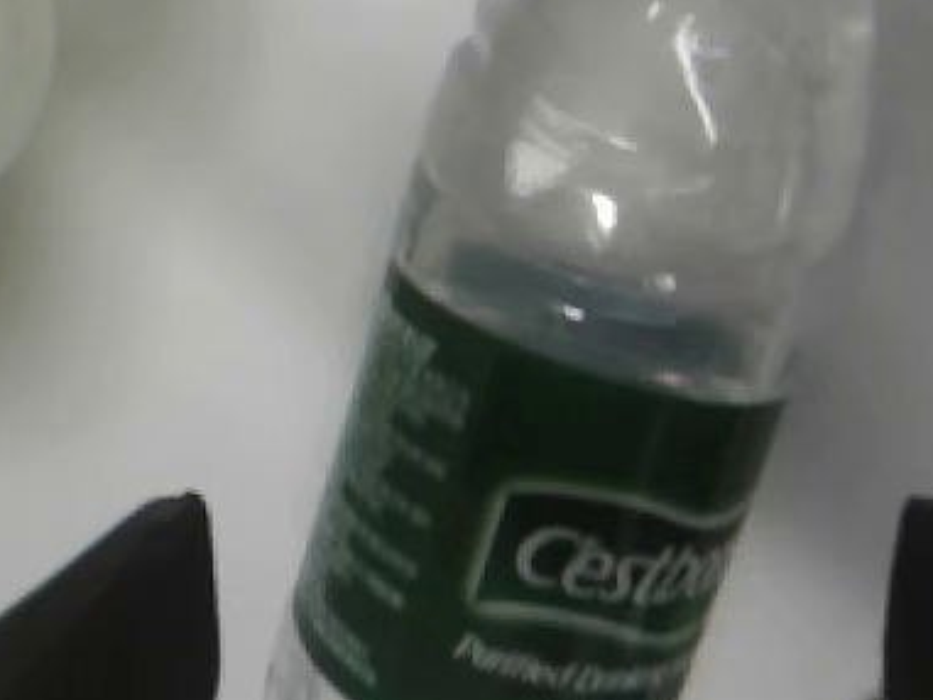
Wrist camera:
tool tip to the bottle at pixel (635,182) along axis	6 cm
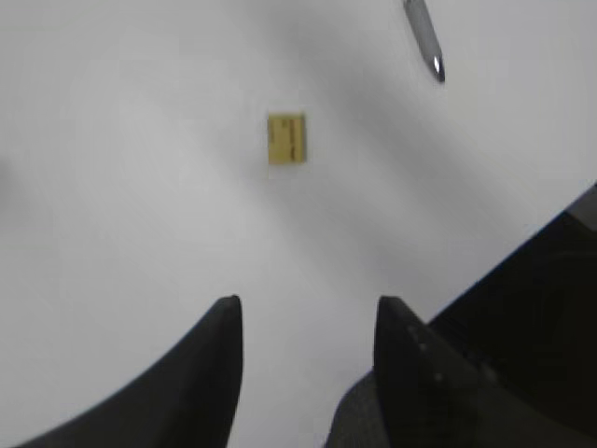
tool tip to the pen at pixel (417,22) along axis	19 cm
